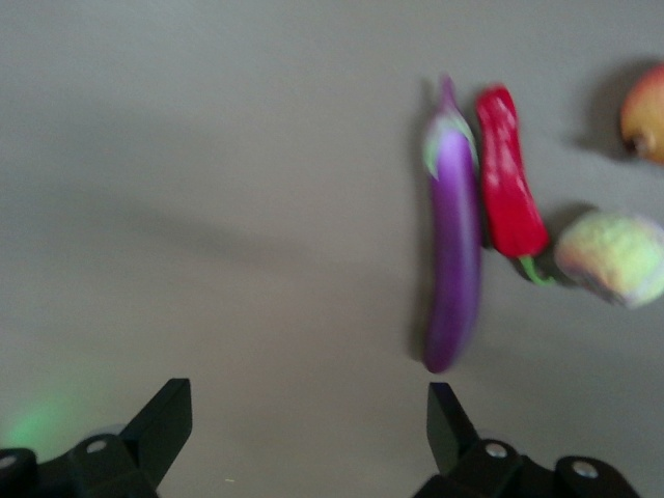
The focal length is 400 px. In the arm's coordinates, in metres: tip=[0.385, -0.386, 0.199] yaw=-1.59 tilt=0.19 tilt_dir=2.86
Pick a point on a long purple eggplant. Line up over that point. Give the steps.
Long purple eggplant: pixel (450, 156)
Where the gripper would land: (334, 260)
Offset right in the image ~ 0.090 m
Offset up in the image ~ 0.092 m
Image right, in the arm's axes = (cos(yaw), sin(yaw)) = (cos(-1.59), sin(-1.59)) = (-0.019, -1.000)
Image up, in the arm's axes = (-sin(yaw), cos(yaw)) = (1.000, -0.019)
Move = offset right * image right + offset up * image up = 0.090 * (-0.019, -1.000) + 0.092 * (1.000, -0.019) = (0.090, -0.092) m
Target = tip + move = (0.385, -0.386) + (0.090, -0.092) = (0.475, -0.478) m
Distance to move = sqrt(0.090**2 + (-0.092)**2) = 0.129 m
Lined up before the move (within 0.02 m)? 0.129 >= 0.02, so no
